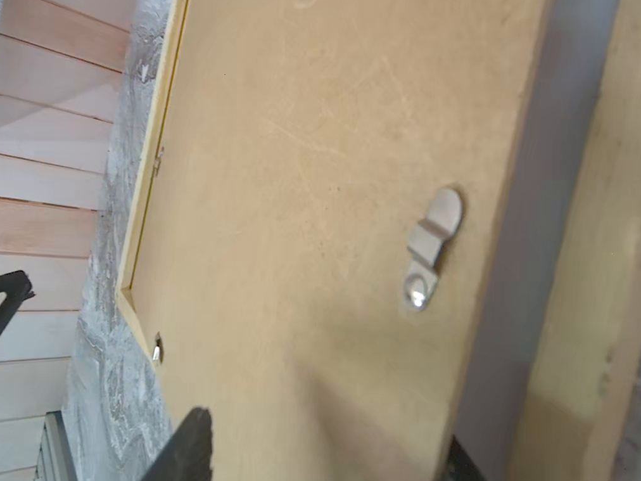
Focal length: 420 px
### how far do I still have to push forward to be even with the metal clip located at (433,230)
8 millimetres.

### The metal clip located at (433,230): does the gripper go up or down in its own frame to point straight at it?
Up.

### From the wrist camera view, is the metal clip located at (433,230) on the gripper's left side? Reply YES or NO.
NO.

